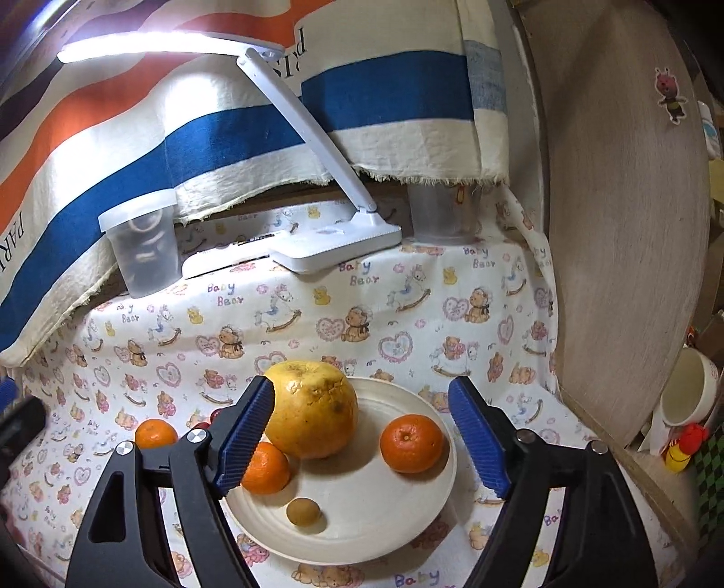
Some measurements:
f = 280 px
Along the camera's viewing axis, the point at x=490, y=524 is 15 centimetres out.
Along the camera's viewing axis, the grapefruit @ x=312, y=409 is 19 centimetres out.
Along the camera's viewing axis, the point at x=483, y=220 is 34 centimetres out.
Along the camera's viewing axis, the point at x=300, y=184 is 33 centimetres out.
Along the camera's viewing axis, the point at x=333, y=168 is 26 centimetres out.
Along the camera's viewing axis, the point at x=302, y=241 is 26 centimetres out.
In camera coordinates, the point at x=508, y=355 has a depth of 29 centimetres.
